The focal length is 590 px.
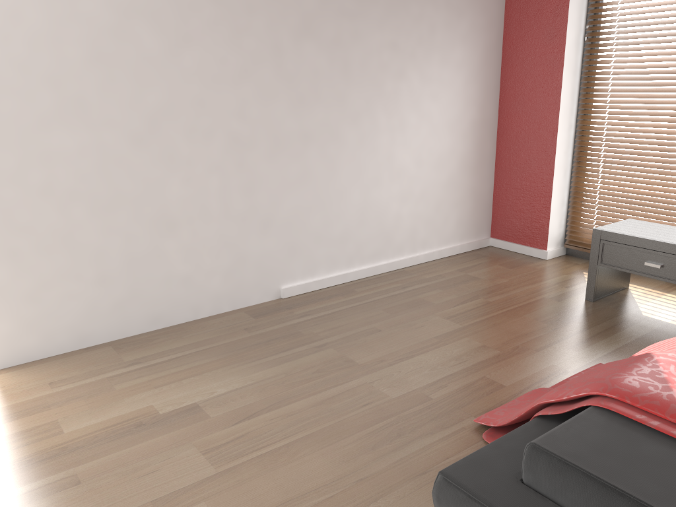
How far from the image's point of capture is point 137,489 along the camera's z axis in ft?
5.98

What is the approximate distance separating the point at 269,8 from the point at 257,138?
2.17ft

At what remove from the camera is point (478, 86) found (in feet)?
13.4

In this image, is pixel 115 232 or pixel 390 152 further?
pixel 390 152

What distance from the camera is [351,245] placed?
146 inches

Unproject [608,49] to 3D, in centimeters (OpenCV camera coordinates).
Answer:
(173, -131, 375)

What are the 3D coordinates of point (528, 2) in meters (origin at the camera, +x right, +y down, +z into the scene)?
(1.28, -1.68, 3.93)

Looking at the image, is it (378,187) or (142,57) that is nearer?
(142,57)

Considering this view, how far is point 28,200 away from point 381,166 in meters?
2.02

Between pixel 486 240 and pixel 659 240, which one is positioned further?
pixel 486 240

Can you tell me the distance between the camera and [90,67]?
257 cm

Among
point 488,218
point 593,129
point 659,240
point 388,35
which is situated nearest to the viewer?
point 659,240

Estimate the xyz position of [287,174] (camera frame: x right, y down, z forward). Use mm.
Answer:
(-285, -445, 3304)

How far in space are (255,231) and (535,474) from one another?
211cm

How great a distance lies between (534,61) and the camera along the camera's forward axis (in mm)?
3971

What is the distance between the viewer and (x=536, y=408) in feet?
6.29

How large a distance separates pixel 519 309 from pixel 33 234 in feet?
8.08

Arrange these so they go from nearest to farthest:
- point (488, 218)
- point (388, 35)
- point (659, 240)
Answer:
1. point (659, 240)
2. point (388, 35)
3. point (488, 218)

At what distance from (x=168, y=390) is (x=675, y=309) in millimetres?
2686

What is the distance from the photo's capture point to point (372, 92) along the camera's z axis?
3.54m

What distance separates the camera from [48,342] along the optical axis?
8.91ft

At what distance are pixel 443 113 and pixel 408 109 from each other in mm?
325

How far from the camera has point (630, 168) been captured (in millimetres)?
3759
